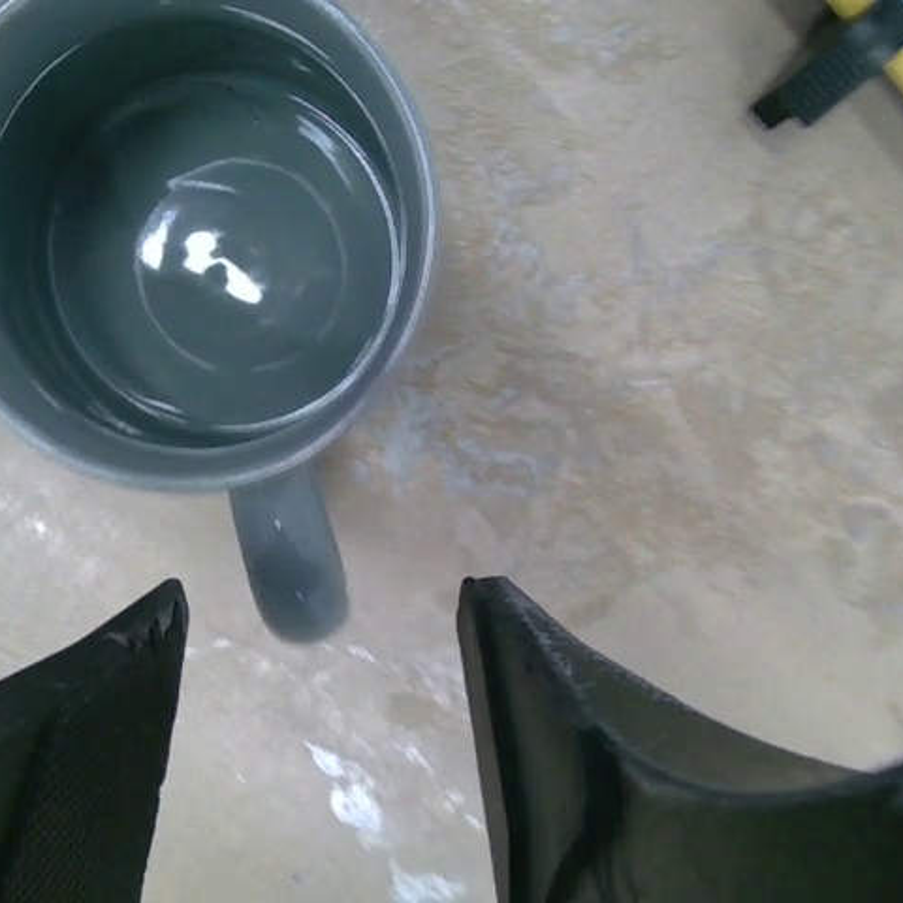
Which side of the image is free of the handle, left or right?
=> right
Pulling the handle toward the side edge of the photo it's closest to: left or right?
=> left
